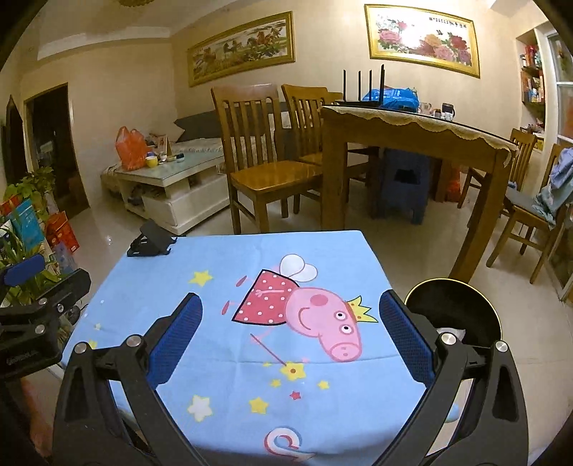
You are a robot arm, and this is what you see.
Q1. i need the depth for the point at (408,171)
Answer in a sentence.
A1. Judging by eye, the point at (408,171) is 1.34 metres from the camera.

Q2. how far is the point at (145,162) from the point at (289,218) in real life
Answer in a sentence.
A2. The real-world distance between the point at (289,218) and the point at (145,162) is approximately 1.33 metres.

Q3. is the camera less than 2.5 metres away from the point at (431,198)
A3. yes

Q4. I need the actual distance from the point at (199,117) to the point at (311,257), not the on-screen one. Answer in a sentence.
A4. The point at (199,117) and the point at (311,257) are 3.19 metres apart.

Q5. Which has more distance from the camera: the point at (332,405) or the point at (289,218)? Answer in a sentence.
A5. Between the point at (289,218) and the point at (332,405), the object deeper in the scene is the point at (289,218).

Q6. Estimate, in the real 3D scene, the distance from the point at (408,171) to the point at (332,405). Answer in a sentence.
A6. The distance from the point at (408,171) to the point at (332,405) is 1.51 metres.

